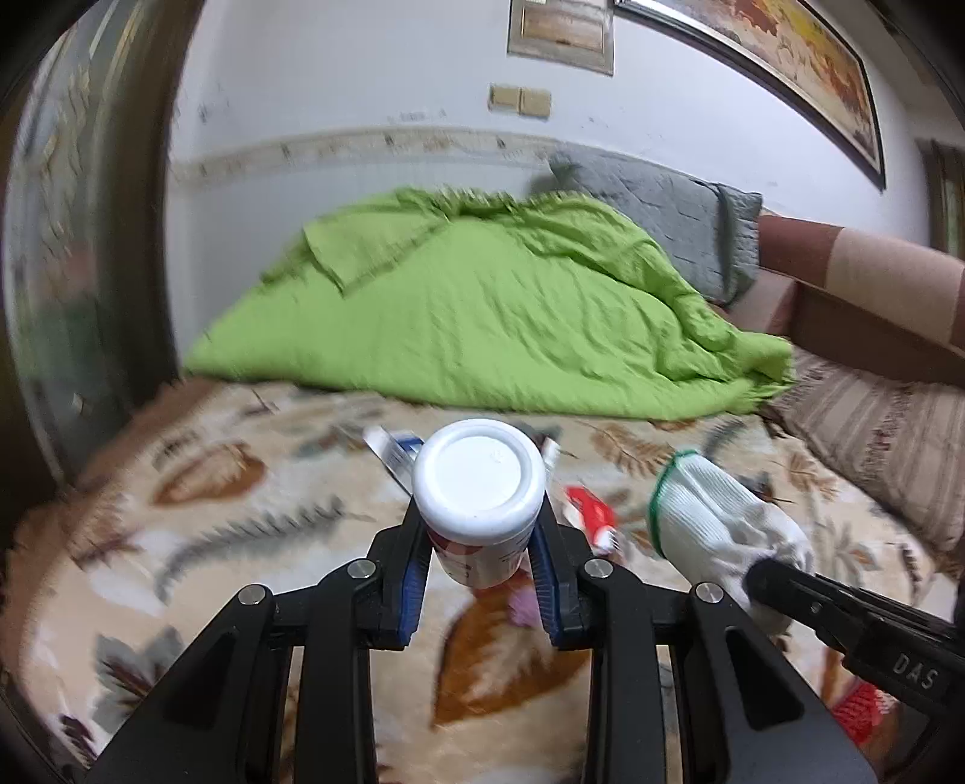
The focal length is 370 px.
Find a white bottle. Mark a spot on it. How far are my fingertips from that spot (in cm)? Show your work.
Where the fingertips would meet: at (480, 498), depth ~ 13.1 cm
White bottle: at (480, 474), depth ~ 7.7 cm
Forward = object depth - fingertip depth = 7.7 - 13.1 = -5.4 cm
Right of the fingertips ~ 0.0 cm
Down from the fingertips ~ -1.9 cm
Straight-line distance = sqrt(forward**2 + right**2 + down**2) = sqrt((-5.4)**2 + 0.0**2 + (-1.9)**2) = 5.7 cm
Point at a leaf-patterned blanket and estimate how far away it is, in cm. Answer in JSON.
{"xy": [263, 483], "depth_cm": 37.4}
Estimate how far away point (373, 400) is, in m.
0.574
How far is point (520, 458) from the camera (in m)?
0.080
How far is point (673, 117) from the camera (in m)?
0.792
